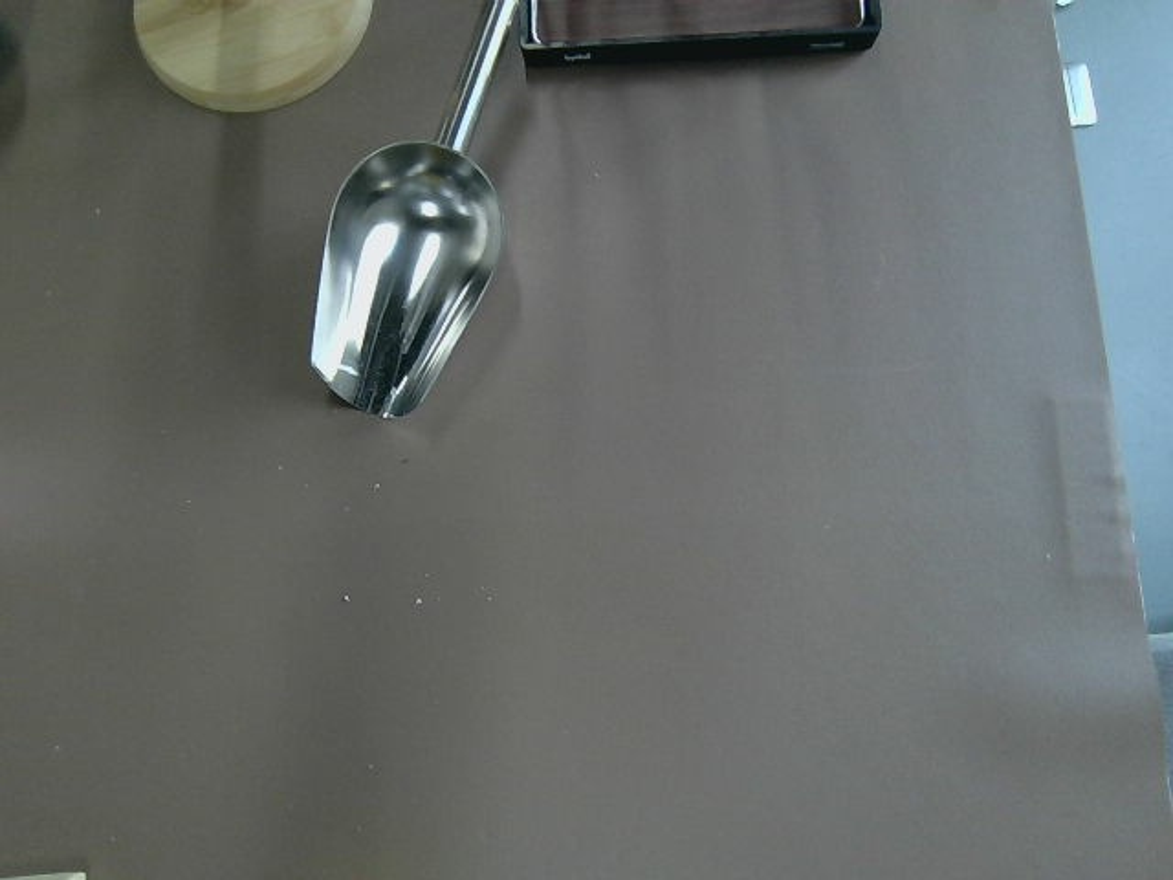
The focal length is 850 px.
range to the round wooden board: 51.3 cm
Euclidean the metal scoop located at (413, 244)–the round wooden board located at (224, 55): 18.4 cm
